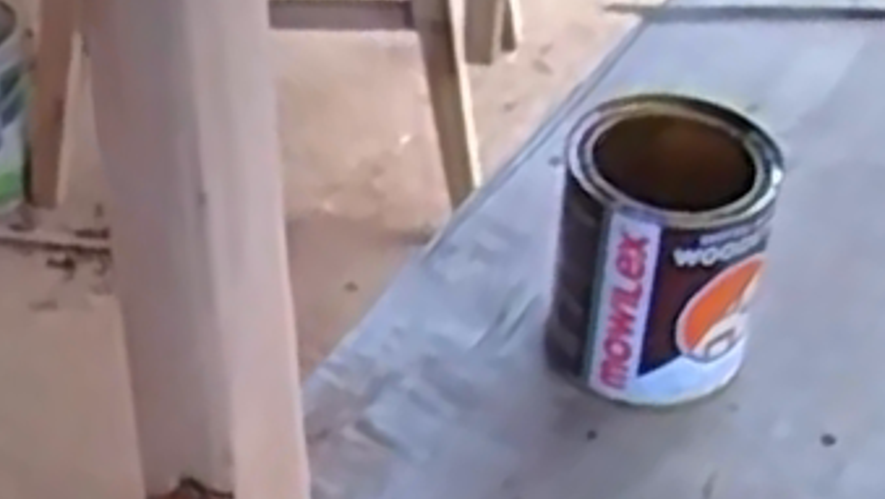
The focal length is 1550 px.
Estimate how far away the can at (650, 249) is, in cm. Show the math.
Edge pixels: (664, 92), (664, 406)
True size: about 16.7 cm
Apparent size = 406 - 92 = 314 px
Distance from the camera = focal length * true size / apparent size = 1550 * 16.7 / 314 = 82.4 cm
